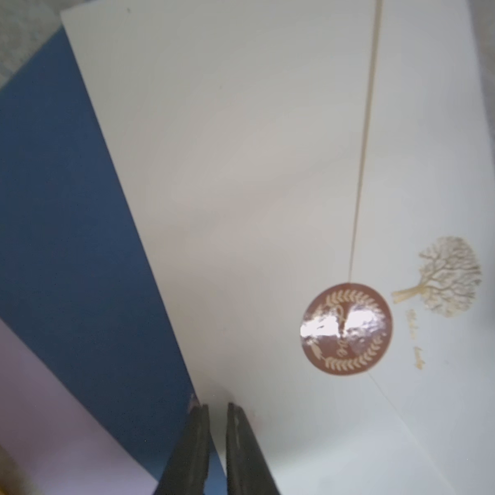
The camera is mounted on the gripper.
Pulling a string tight with the round brown seal as the anchor and the navy envelope as the far end, which way does it stretch in the image, right or left? left
Which direction, right or left in the image, do you nudge the gold tree to move it nearer the navy envelope? left
If the gold tree tows the round brown seal behind it, which way is the pair heading in the image, right or left? right
